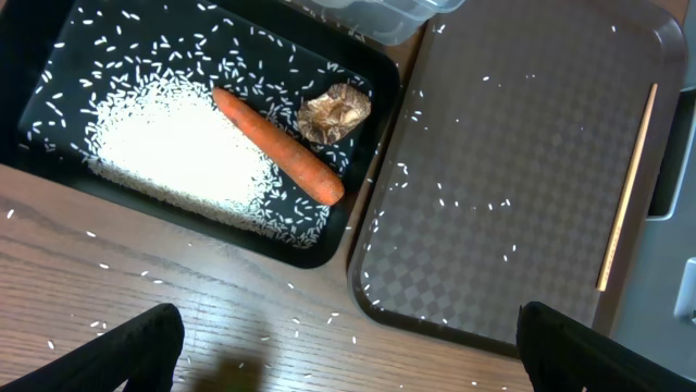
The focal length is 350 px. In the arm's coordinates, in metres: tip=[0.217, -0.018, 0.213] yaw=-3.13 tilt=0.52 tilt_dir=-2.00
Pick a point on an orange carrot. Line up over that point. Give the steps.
Orange carrot: at (310, 173)
Going straight down, the gripper lands at: (289, 236)
Offset right in the picture ≈ 0.015 m
Offset up in the picture ≈ 0.055 m
Picture right, in the arm's axes = (cos(yaw), sin(yaw)) = (cos(-3.13), sin(-3.13)) = (-1.000, -0.012)
Picture up, in the arm's axes = (-sin(yaw), cos(yaw)) = (0.012, -1.000)
Move = offset right · picture right + offset up · picture up = 0.015 · (-1.000, -0.012) + 0.055 · (0.012, -1.000) = (-0.014, -0.055) m
Goal = tip + move = (0.217, -0.018) + (-0.014, -0.055) = (0.203, -0.073) m
Distance to move = √((-0.014)² + (-0.055)²) = 0.057 m
Lined up before the move (within 0.02 m)? 0.057 ≥ 0.02, so no
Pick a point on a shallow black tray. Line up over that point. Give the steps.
Shallow black tray: at (33, 20)
Going straight down, the gripper lands at: (289, 236)
Offset right in the picture ≈ -0.186 m
Offset up in the picture ≈ 0.160 m
Picture right, in the arm's axes = (cos(yaw), sin(yaw)) = (cos(-3.13), sin(-3.13)) = (-1.000, -0.012)
Picture up, in the arm's axes = (-sin(yaw), cos(yaw)) = (0.012, -1.000)
Move = offset right · picture right + offset up · picture up = -0.186 · (-1.000, -0.012) + 0.160 · (0.012, -1.000) = (0.188, -0.158) m
Goal = tip + move = (0.217, -0.018) + (0.188, -0.158) = (0.405, -0.176) m
Distance to move = √(0.188² + (-0.158)²) = 0.246 m
Lined up before the move (within 0.02 m)? 0.246 ≥ 0.02, so no
